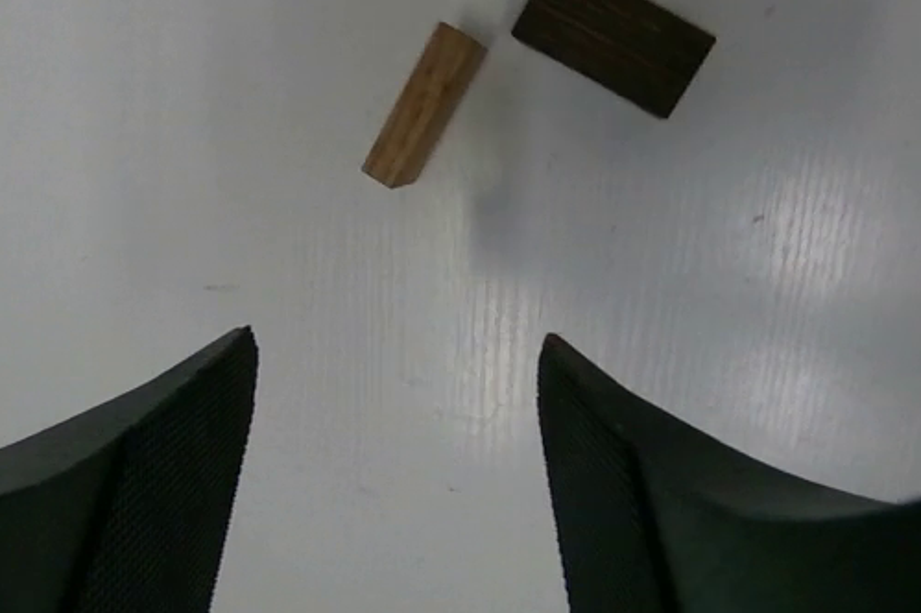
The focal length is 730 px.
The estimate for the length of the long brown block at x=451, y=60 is 60 mm.
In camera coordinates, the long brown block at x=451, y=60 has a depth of 249 mm.
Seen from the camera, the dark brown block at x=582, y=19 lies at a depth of 236 mm.
